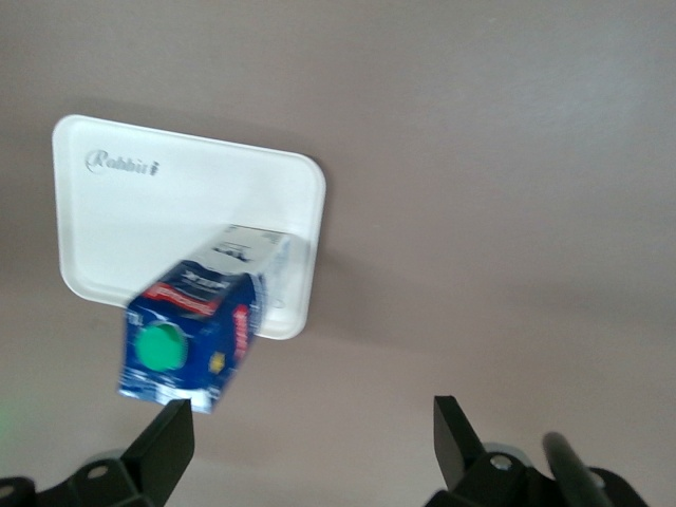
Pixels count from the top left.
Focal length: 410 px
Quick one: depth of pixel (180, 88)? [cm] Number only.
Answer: 42.5
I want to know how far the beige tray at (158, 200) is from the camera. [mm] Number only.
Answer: 463
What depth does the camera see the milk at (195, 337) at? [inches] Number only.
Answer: 10.9
